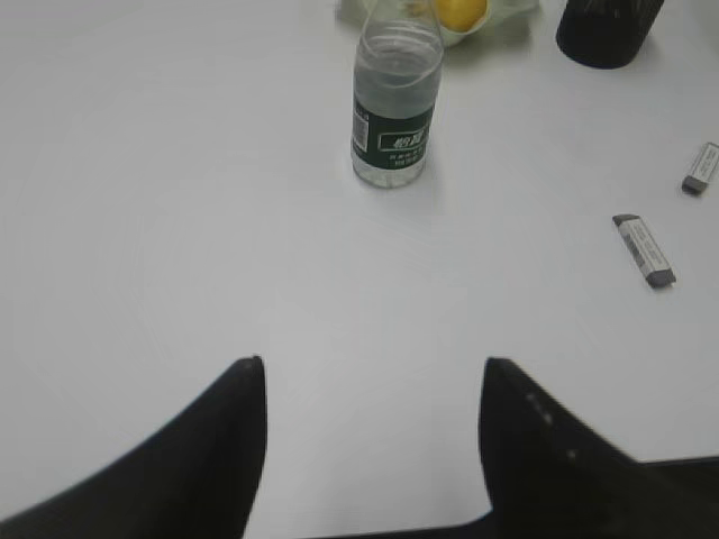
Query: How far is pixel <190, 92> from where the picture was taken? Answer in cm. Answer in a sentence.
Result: Measured from the camera, pixel <190, 92> is 48.3 centimetres away.
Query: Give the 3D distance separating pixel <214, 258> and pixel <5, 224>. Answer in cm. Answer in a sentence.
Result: From pixel <214, 258> to pixel <5, 224> it is 15.4 centimetres.
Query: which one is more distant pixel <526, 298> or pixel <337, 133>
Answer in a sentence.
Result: Between pixel <526, 298> and pixel <337, 133>, the more distant from the lens is pixel <337, 133>.
